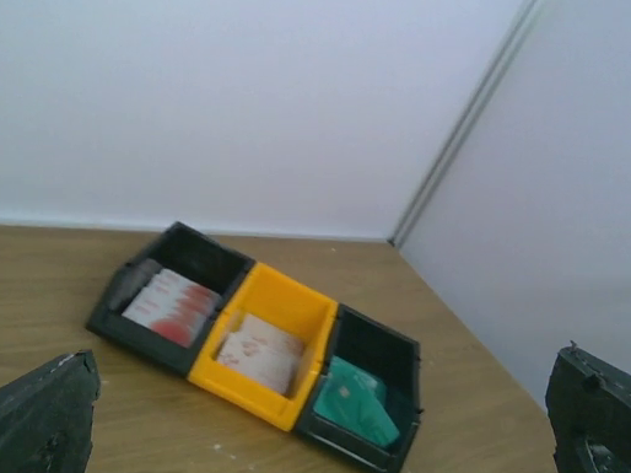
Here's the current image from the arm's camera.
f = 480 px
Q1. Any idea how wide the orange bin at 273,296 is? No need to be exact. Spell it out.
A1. twelve centimetres

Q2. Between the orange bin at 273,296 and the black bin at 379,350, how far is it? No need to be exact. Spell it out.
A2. sixteen centimetres

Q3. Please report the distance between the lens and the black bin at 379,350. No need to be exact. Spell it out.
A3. sixty-four centimetres

